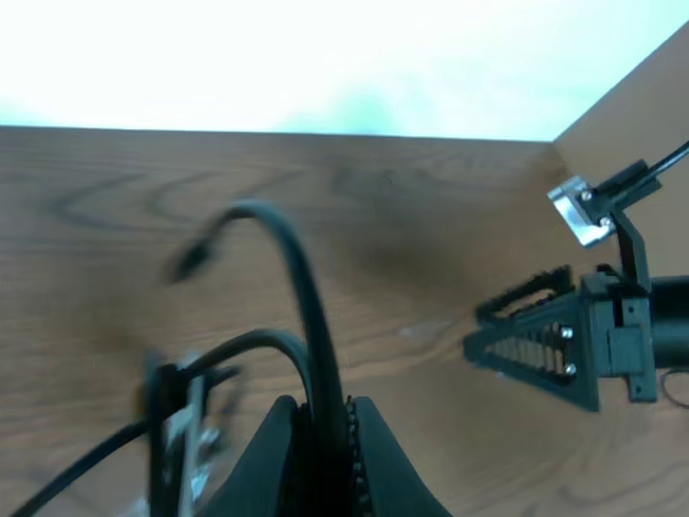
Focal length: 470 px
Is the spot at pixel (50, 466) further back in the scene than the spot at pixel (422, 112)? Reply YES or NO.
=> NO
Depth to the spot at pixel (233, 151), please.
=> 58.5 cm
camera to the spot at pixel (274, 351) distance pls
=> 48.4 cm
